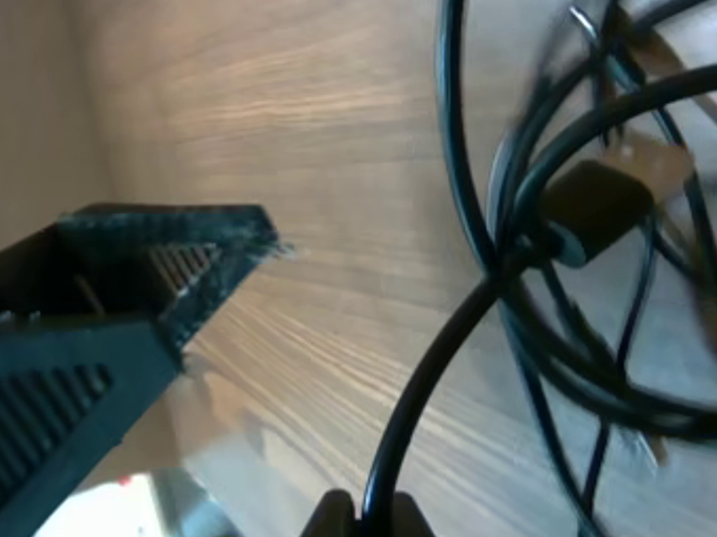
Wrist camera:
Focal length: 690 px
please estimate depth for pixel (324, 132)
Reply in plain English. From the look of it, pixel (324, 132) is 33.8 cm from the camera.
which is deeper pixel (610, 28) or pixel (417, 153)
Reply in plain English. Of pixel (610, 28) and pixel (417, 153), the one sitting further away is pixel (417, 153).
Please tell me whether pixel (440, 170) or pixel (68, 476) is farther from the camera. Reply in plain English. Seen from the camera, of pixel (440, 170) and pixel (68, 476) the further one is pixel (440, 170).
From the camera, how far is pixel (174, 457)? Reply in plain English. The photo places pixel (174, 457) at a depth of 87.7 cm.
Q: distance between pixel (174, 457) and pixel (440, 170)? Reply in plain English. The actual distance between pixel (174, 457) and pixel (440, 170) is close to 72.2 cm.
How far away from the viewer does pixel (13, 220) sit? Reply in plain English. From where the picture was taken, pixel (13, 220) is about 73.7 cm away.
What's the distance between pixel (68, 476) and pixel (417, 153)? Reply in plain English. Between pixel (68, 476) and pixel (417, 153), the distance is 17.8 cm.
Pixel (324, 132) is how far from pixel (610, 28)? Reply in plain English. Going straight from pixel (610, 28) to pixel (324, 132) covers 17.4 cm.
